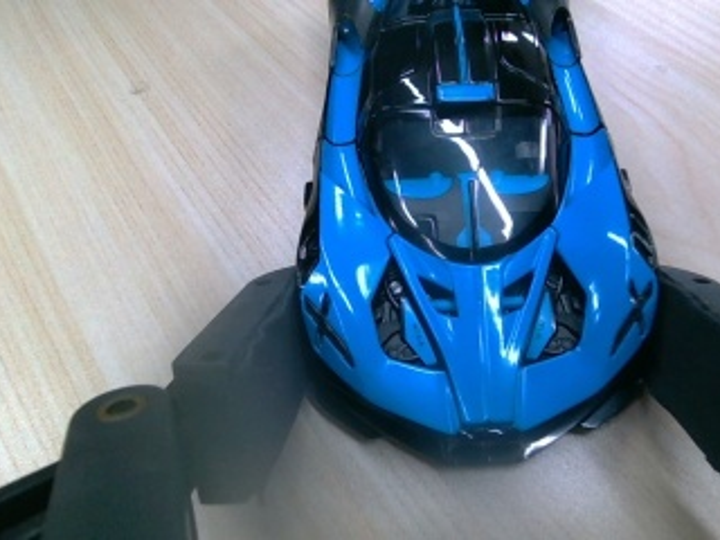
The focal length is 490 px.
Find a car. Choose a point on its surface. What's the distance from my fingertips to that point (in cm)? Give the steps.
Where the fingertips would meet: at (469, 306), depth ≈ 11.2 cm
Car: at (475, 255), depth ≈ 8.1 cm
Ahead = object depth − fingertip depth = 8.1 − 11.2 = -3.1 cm
Right of the fingertips ≈ -0.1 cm
Down from the fingertips ≈ -1.1 cm
Straight-line distance = √(ahead² + right² + down²) = √((-3.1)² + (-0.1)² + (-1.1)²) = 3.3 cm
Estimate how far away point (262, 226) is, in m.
0.12
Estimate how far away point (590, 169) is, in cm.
8.8
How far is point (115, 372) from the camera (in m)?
0.10
